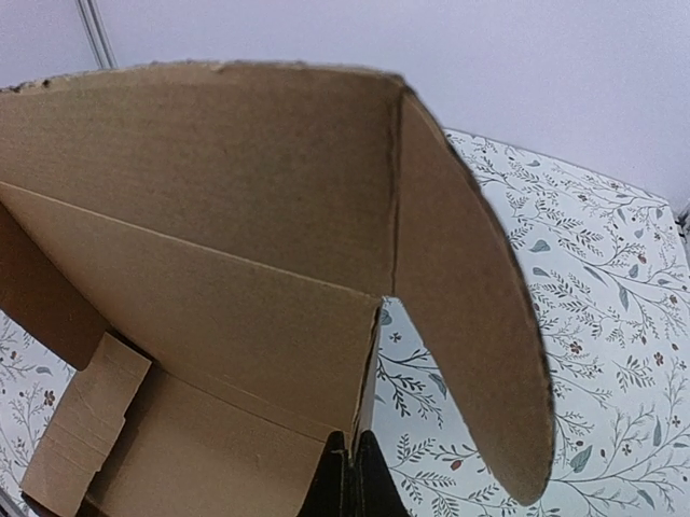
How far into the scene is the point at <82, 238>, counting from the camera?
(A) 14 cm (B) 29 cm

A

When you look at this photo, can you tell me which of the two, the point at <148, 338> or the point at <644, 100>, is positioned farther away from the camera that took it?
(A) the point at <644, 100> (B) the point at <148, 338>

A

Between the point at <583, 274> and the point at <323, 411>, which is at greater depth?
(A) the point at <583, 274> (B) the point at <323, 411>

A

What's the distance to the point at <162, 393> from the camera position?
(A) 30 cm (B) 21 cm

A

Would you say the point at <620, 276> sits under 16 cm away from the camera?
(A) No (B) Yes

A

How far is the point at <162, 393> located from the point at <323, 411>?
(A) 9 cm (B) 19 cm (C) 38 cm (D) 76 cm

B

